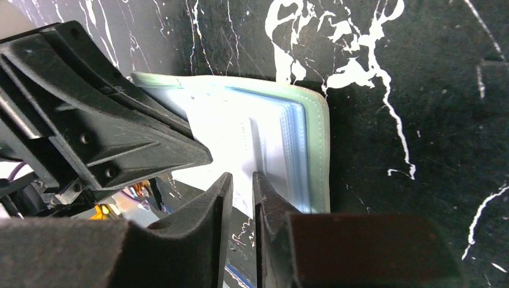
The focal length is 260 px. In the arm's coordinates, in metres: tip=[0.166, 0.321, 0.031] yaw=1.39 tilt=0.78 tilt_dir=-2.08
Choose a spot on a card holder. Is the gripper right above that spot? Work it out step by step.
Card holder: pixel (318, 150)
Going straight down, the gripper lands at: (265, 159)
Gap right in the image: about 0.036 m
Gap up in the image: about 0.030 m
Image right, in the arm's axes = (cos(yaw), sin(yaw)) = (cos(1.39), sin(1.39)) = (0.180, 0.984)
Image up, in the arm's axes = (-sin(yaw), cos(yaw)) = (-0.984, 0.180)
Move = gap right * image right + gap up * image up = 0.036 * (0.180, 0.984) + 0.030 * (-0.984, 0.180) = (-0.023, 0.041) m
Goal = tip + move = (0.166, 0.321) + (-0.023, 0.041) = (0.143, 0.362) m
Distance to move = sqrt((-0.023)^2 + 0.041^2) = 0.047 m
Lined up (within 0.02 m)? 0.047 >= 0.02, so no
